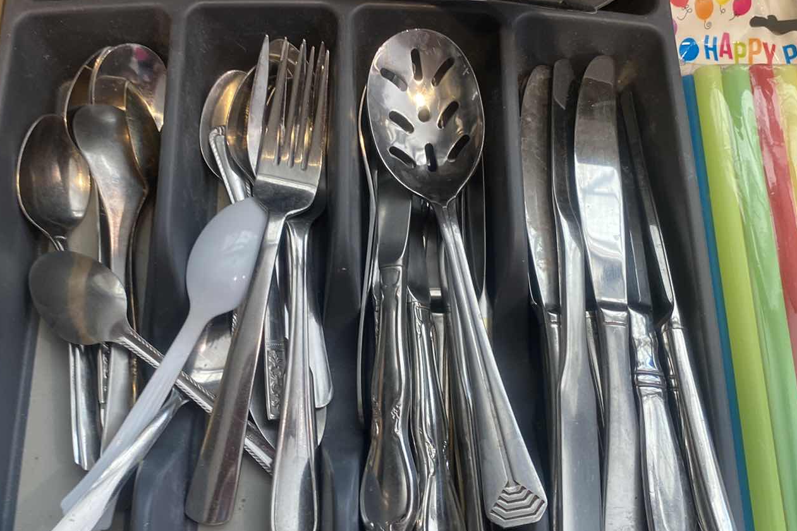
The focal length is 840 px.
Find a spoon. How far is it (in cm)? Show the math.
Position in the image: (436, 170)
Endpoints: (407, 32), (520, 524)
Size in pixels = sqrt((520 - 407)**2 + (524 - 32)**2) = 505 px
Physical size ~ 21.3 cm
Distance from the camera = focal length * physical size / size in pixels = 840 * 21.3 / 505 = 35.4 cm
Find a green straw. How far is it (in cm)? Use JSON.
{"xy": [775, 353], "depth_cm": 32.7}
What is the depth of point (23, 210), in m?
0.349
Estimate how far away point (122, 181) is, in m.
0.365
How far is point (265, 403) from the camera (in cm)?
33.0
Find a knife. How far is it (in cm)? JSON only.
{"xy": [612, 334], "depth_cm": 31.6}
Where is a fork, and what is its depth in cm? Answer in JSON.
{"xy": [303, 343], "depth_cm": 32.1}
